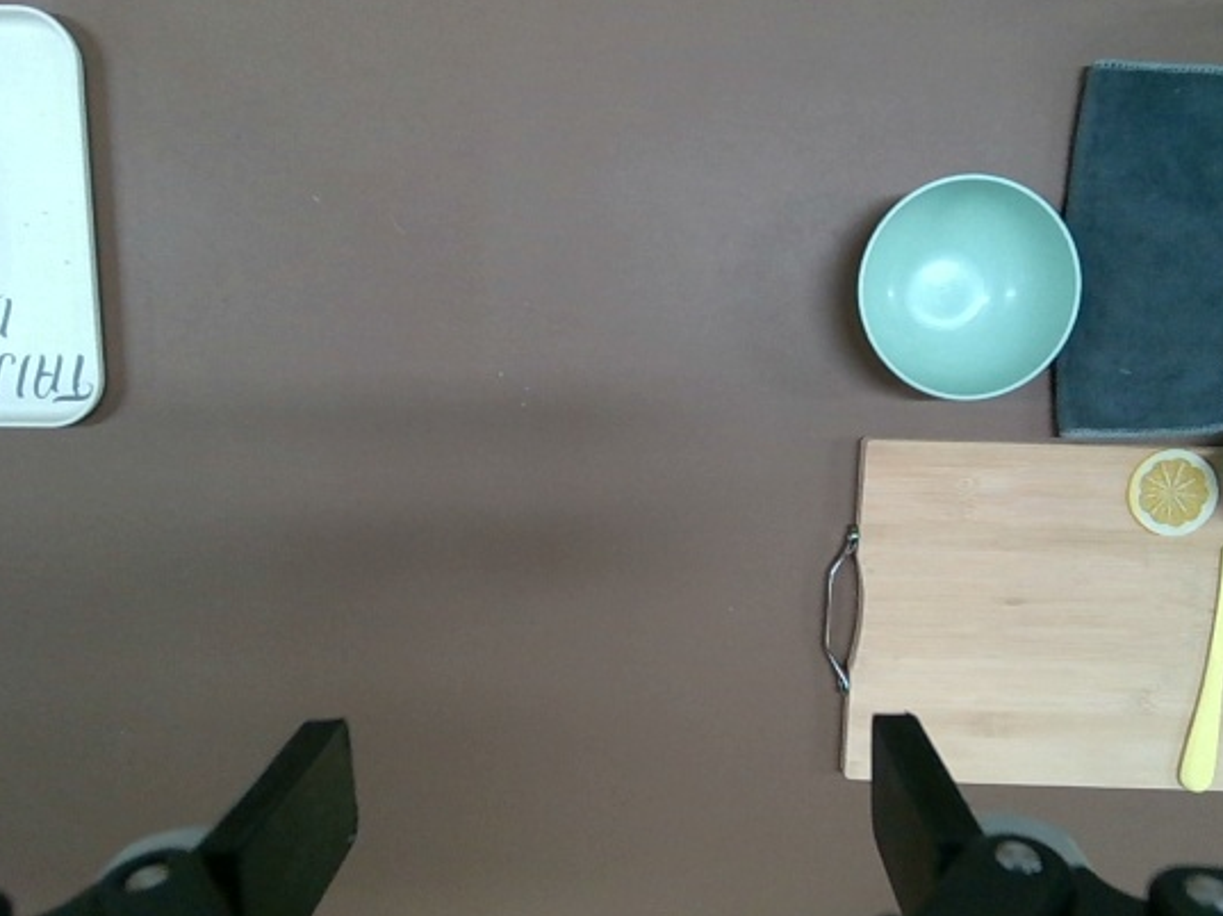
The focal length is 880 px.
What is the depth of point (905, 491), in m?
0.577
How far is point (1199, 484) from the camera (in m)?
0.573
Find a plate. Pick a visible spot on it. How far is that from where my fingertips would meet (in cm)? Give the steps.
Where the fingertips would meet: pixel (614, 730), depth ~ 16.4 cm
Plate: pixel (21, 365), depth ~ 57.5 cm
Forward = object depth - fingertip depth = 57.5 - 16.4 = 41.1 cm
Right of the fingertips ~ -41.8 cm
Down from the fingertips ~ -8.9 cm
Distance = sqrt(forward**2 + right**2 + down**2) = sqrt(41.1**2 + (-41.8)**2 + (-8.9)**2) = 59.3 cm
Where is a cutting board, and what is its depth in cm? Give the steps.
Position in the image: (1039, 627)
Opposite edges: (1090, 785), (1104, 446)
Apparent size = sqrt((1104 - 1090)**2 + (785 - 446)**2) = 339 px
Real size ~ 23.4 cm
Depth = focal length * real size / apparent size = 880 * 23.4 / 339 = 60.7 cm
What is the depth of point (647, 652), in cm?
60.0
